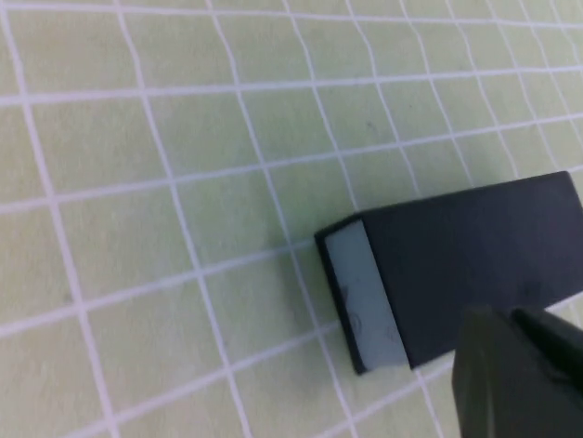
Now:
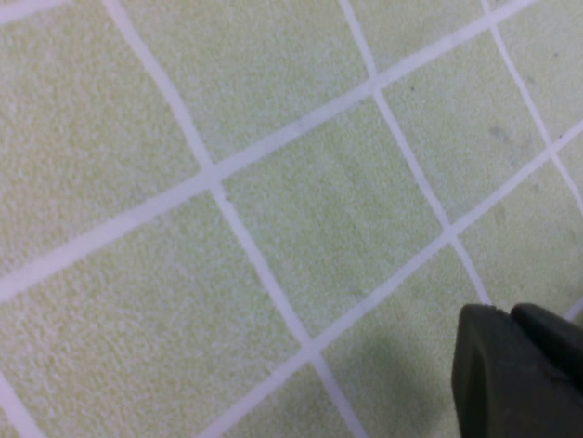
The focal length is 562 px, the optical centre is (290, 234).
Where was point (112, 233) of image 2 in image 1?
[191, 91]
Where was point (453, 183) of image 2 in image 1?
[336, 134]
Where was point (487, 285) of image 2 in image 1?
[344, 180]
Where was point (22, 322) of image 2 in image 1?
[157, 104]
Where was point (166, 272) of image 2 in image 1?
[207, 112]
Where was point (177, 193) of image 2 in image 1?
[217, 88]
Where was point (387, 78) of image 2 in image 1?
[313, 83]
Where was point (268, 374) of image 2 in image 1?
[237, 163]
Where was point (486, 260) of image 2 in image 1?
[346, 171]
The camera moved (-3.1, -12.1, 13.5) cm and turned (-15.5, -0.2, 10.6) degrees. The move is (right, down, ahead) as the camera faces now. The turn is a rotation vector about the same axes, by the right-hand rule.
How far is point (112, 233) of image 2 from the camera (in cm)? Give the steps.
In image 1: (191, 91)
Lens distortion: small
Corrected for the turn = (191, 91) rotated by (15.5, 0.2, -10.6) degrees = (140, -62)
Parallax in y = -62 − 233 = -295 px
Pixels from centre = -62 − 234 = -296 px
Depth = (focal length × move down − pixels from centre × move ahead) ÷ parallax = (562 × (-12.1) − (-296) × 13.5) ÷ (-295) = (-6800.2 − (-3996)) ÷ (-295) = -2804.2 ÷ (-295) = 9.5 cm
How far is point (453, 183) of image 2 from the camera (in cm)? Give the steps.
In image 1: (336, 134)
Lens distortion: small
Corrected for the turn = (336, 134) rotated by (15.5, 0.2, -10.6) degrees = (306, -42)
Parallax in y = -42 − 183 = -225 px
Pixels from centre = -42 − 234 = -276 px
Depth = (focal length × move down − pixels from centre × move ahead) ÷ parallax = (562 × (-12.1) − (-276) × 13.5) ÷ (-225) = (-6800.2 − (-3726)) ÷ (-225) = -3074.2 ÷ (-225) = 13.7 cm
